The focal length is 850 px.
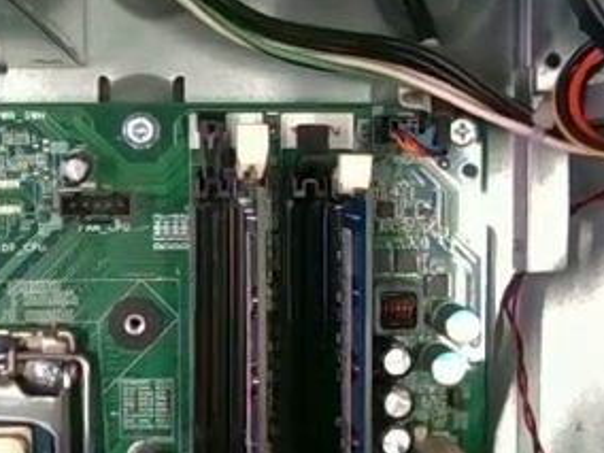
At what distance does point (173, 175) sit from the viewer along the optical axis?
18.7 centimetres

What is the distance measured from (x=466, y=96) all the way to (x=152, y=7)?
7.5cm

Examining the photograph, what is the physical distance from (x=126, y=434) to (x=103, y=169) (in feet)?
0.199

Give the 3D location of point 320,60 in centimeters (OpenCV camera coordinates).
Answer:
(0.4, -3.6, 18.4)

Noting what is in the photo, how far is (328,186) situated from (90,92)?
0.061 metres

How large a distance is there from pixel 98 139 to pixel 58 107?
0.011m

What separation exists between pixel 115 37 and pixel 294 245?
6.5 centimetres

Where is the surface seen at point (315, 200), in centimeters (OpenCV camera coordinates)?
(0.3, -0.6, 18.1)

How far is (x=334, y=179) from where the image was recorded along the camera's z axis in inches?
7.05

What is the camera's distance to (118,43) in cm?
19.4

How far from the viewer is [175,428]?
0.192 meters

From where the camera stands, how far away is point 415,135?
7.27 inches

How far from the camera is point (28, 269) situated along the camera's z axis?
18.4 cm

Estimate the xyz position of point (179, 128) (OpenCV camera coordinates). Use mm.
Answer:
(-28, -22, 187)

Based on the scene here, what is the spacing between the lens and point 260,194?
18.3 cm

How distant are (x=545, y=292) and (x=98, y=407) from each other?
0.112 metres

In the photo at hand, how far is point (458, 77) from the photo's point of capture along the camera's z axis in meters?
0.187

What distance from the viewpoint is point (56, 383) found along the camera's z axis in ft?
0.606
